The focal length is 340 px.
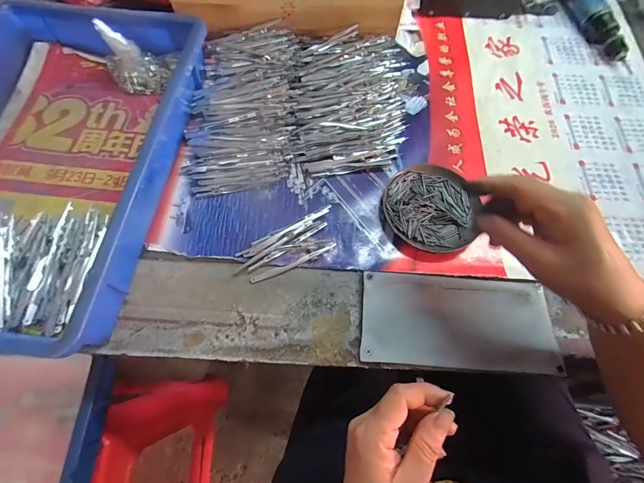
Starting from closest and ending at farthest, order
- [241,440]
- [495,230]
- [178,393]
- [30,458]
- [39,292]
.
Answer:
[495,230], [39,292], [30,458], [178,393], [241,440]

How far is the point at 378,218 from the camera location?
41.3 centimetres

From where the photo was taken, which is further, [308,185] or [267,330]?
[308,185]

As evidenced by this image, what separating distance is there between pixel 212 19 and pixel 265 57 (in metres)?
0.132

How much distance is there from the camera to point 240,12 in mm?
496

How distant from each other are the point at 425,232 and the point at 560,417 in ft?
0.850

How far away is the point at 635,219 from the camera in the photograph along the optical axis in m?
0.413

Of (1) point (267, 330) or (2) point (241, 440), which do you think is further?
(2) point (241, 440)

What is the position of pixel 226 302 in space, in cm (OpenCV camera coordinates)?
(-10.5, 6.6, 37.0)

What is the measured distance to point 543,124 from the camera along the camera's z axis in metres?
0.478

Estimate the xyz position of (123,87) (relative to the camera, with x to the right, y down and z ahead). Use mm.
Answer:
(-285, -222, 471)

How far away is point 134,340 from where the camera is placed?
35.4 cm

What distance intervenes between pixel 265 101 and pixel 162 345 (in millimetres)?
319

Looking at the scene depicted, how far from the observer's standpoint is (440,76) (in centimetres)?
50.9

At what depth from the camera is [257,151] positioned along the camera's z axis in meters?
0.416

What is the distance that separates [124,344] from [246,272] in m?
0.142

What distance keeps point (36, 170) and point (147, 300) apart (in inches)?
9.62

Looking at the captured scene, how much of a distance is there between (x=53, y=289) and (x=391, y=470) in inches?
14.20

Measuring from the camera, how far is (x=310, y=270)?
38.6 centimetres

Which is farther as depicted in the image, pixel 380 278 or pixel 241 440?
pixel 241 440

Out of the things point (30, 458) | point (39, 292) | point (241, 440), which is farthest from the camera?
point (241, 440)

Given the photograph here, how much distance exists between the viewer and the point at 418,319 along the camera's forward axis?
35.5 cm

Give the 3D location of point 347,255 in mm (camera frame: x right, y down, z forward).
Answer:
(29, 15, 391)
